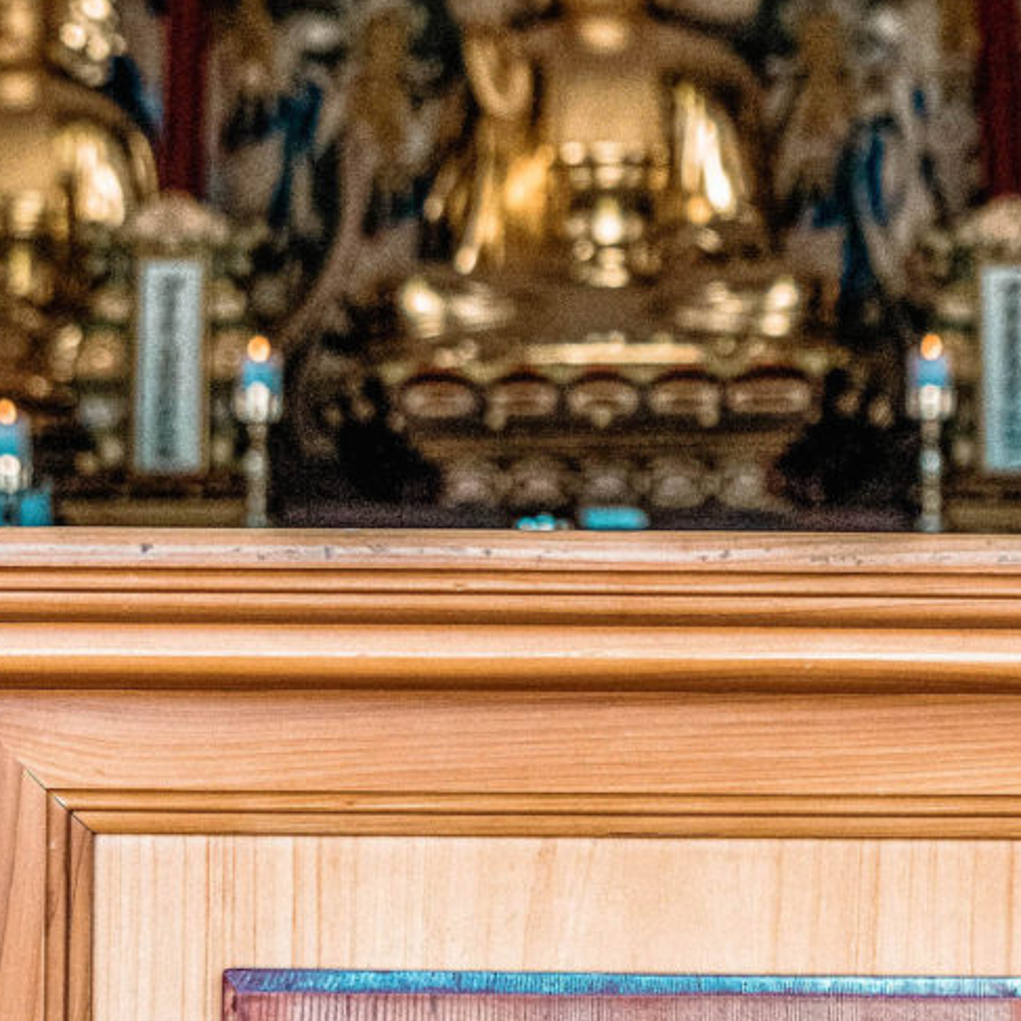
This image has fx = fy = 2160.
the candle holder at column 929, row 424 major axis length = 1.3 feet
